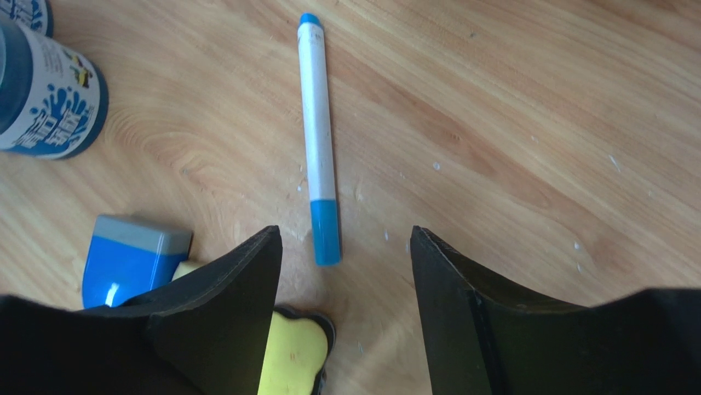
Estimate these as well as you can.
### Please report the distance between the fingertips and the white marker. Report lengths in millimetres. Roughly is fine.
100 millimeters

### Distance from the end of the fingers to the blue eraser near 139,247, please. Report lengths in millimetres. Roughly is fine.
99 millimeters

